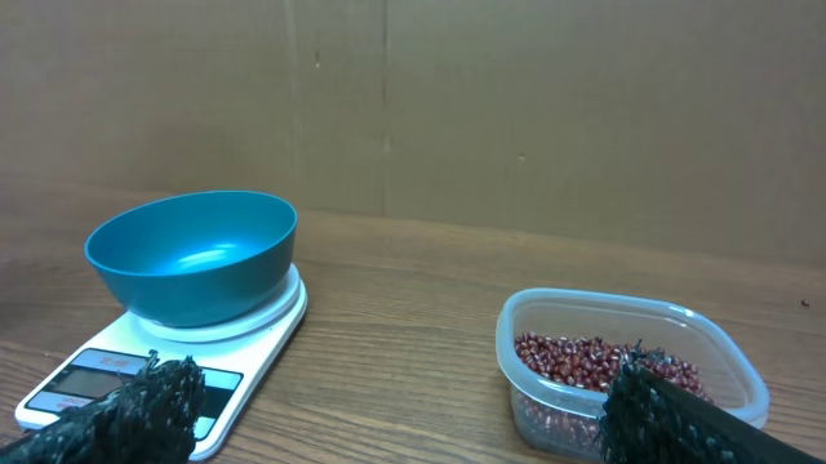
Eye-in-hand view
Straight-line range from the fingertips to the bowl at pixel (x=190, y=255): 0.399 m.
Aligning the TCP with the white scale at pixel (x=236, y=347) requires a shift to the left.
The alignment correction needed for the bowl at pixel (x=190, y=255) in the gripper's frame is 0.225 m to the left and 0.130 m down.
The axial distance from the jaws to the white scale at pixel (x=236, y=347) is 0.197 m.
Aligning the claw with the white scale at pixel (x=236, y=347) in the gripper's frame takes 0.142 m to the left and 0.158 m down.
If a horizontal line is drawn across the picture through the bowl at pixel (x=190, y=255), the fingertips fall below it.
